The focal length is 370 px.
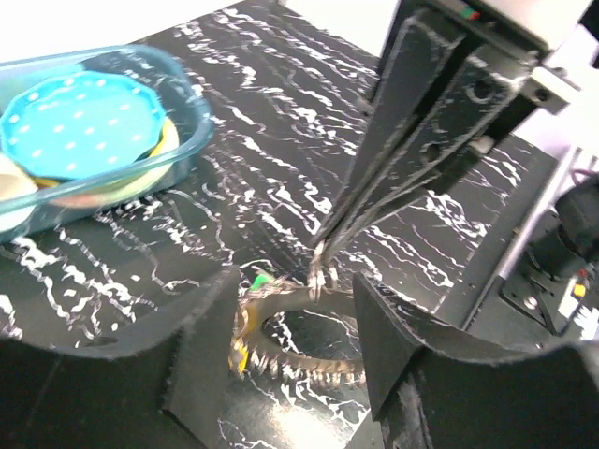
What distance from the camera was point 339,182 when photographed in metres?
0.55

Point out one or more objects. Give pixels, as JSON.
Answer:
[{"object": "yellow key", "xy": [240, 354]}, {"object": "keyring", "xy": [316, 283]}, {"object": "green key", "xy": [258, 280]}]

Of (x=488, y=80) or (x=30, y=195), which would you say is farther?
(x=30, y=195)

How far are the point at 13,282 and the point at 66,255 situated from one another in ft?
0.19

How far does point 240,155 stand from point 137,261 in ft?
0.71

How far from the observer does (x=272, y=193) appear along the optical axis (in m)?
0.52

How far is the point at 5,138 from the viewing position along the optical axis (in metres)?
0.45

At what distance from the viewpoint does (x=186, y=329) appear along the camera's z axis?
0.08 meters

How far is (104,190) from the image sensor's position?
1.464 ft

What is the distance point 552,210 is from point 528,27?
0.54m

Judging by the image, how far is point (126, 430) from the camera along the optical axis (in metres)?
0.06

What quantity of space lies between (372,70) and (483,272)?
456mm

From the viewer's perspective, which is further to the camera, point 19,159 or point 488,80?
point 19,159

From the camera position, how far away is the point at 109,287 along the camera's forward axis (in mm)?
411

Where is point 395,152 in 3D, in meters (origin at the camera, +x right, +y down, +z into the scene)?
(0.045, -0.036, 0.173)

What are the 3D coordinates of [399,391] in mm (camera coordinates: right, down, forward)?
(22, 37, 82)

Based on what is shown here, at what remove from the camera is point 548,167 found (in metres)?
0.64

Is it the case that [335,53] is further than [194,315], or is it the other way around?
[335,53]
